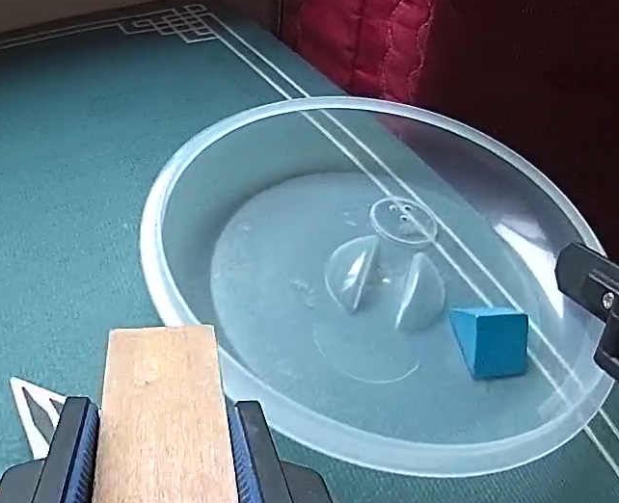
Query: How far is point column 402, row 46 from me, looking through this camera? No need to be exact.
Result: 36cm.
Query: Find the distance between point column 390, row 301 and the camera. No need to be exact.
Result: 28cm.
Query: I want to know how far point column 19, row 115 is from the camera. No need to be exact.
Result: 35cm.
